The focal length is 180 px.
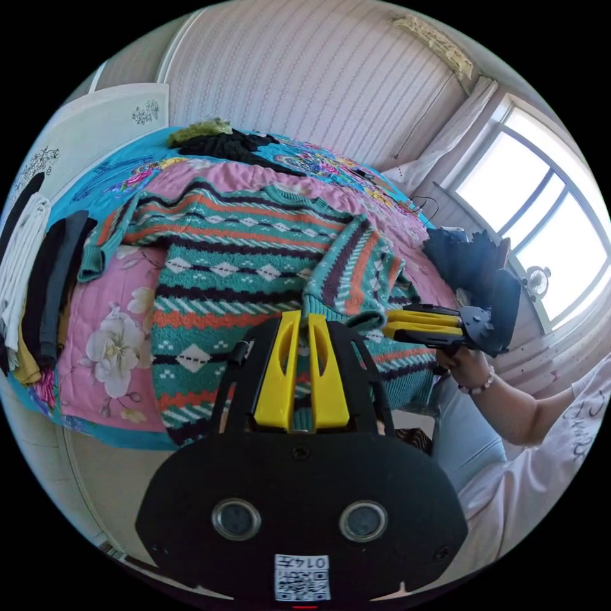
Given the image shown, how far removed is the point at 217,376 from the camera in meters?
0.209

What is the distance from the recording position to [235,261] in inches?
11.51

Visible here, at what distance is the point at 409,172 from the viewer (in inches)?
60.51

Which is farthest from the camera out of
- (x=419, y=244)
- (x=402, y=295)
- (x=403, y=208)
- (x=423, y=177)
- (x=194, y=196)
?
(x=423, y=177)

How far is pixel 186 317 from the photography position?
21.6 centimetres

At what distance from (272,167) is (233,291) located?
0.730 meters

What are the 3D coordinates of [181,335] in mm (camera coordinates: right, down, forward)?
(-171, 31, 205)

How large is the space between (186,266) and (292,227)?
267 mm

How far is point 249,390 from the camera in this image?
6.9cm

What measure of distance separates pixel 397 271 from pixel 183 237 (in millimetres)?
500

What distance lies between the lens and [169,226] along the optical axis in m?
0.258

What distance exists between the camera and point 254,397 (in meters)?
0.067

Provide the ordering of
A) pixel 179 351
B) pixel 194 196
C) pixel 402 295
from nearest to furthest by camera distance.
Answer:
pixel 179 351
pixel 194 196
pixel 402 295

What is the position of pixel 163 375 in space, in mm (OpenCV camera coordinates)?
(-182, 80, 175)

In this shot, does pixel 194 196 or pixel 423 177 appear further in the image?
pixel 423 177

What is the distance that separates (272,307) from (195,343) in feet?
0.429

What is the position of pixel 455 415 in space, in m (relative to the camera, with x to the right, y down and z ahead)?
(0.389, 0.274, 0.327)

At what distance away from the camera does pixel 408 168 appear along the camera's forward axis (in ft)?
4.927

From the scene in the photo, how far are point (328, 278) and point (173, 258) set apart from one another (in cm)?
28.3

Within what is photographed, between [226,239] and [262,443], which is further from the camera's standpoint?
[226,239]

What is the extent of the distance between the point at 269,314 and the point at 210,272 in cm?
11.8

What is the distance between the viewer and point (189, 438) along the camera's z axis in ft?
0.521

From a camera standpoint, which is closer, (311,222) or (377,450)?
(377,450)
